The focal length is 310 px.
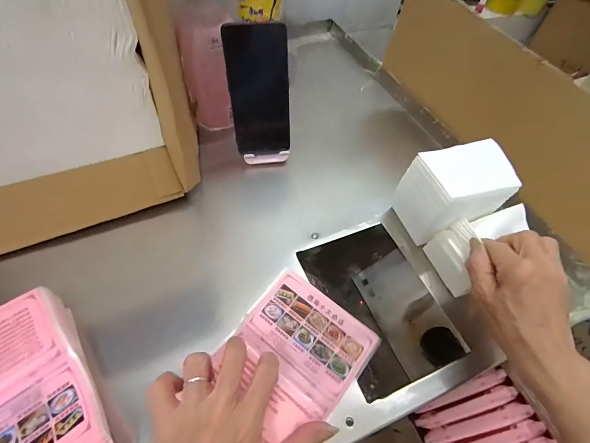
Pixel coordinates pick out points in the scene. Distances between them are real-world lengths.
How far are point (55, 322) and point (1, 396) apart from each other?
0.06 meters

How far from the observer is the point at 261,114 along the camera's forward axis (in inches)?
16.58

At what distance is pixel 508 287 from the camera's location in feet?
0.88

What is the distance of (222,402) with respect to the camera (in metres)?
0.23

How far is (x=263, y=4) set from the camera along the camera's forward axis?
439 mm

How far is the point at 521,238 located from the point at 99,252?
2.236ft

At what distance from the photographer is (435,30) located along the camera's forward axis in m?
0.46

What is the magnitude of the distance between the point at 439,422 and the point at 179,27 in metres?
0.57

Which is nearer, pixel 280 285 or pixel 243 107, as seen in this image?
pixel 280 285

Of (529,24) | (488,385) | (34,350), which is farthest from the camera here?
(529,24)

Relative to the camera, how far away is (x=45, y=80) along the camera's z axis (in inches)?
25.98

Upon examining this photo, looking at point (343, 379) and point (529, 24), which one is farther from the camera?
point (529, 24)

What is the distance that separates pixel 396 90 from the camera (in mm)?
565

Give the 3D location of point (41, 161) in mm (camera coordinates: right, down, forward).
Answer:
(-628, -148, 760)

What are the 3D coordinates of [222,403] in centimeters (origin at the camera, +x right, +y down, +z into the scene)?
(-5.5, 13.7, 23.2)

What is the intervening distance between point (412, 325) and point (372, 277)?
0.10 m

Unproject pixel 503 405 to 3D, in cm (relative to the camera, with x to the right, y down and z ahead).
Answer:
(22.3, 19.7, 32.9)

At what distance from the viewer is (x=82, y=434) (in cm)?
23.1

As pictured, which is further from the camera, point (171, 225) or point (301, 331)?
point (171, 225)

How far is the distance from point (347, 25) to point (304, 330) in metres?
0.70

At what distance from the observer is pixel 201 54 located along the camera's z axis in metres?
0.40

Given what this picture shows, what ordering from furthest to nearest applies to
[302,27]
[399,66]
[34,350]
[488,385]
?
[302,27] > [399,66] > [488,385] > [34,350]

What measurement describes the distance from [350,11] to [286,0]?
154mm
